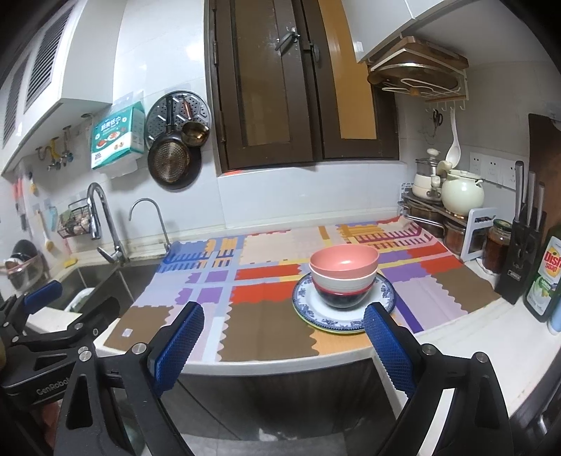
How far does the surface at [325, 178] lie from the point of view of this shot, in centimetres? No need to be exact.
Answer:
76 cm
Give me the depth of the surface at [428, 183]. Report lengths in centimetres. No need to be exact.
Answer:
61 cm
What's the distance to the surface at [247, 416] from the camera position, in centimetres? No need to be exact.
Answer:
45 cm
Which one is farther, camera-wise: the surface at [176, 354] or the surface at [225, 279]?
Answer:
the surface at [225, 279]
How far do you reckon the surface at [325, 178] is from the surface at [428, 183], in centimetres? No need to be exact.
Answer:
38 cm
